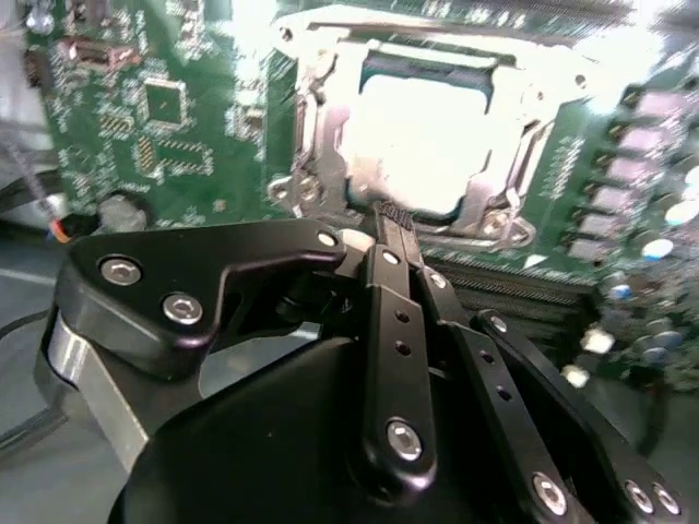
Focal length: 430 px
Prompt: what depth is the spot at pixel (665, 165) at
Response: The depth is 5.6 inches.

Prompt: Need depth of the spot at pixel (173, 340) from the camera.
Response: 2.6 inches, roughly.

Prompt: Give the 3D distance separating the spot at pixel (181, 352) and the spot at pixel (26, 50).
Response: Roughly 6.0 inches in a straight line.

Prompt: Is the camera more than 10 inches away from the spot at pixel (26, 50)? Return a boolean.
Response: false

Prompt: What is the distance between the spot at pixel (47, 104) and the spot at pixel (665, 165), measured point to point?
Response: It's about 8.9 inches.

Prompt: Is the spot at pixel (47, 104) less than 3 inches away from where the picture was taken? Return a boolean.
Response: false

Prompt: Which sits in front relative to the camera, the spot at pixel (181, 352) or the spot at pixel (431, 46)?
Response: Going with the spot at pixel (181, 352).

Prompt: Quick sanity check: the spot at pixel (154, 484) more than 1.3 inches out from the camera? Return a boolean.
Response: true

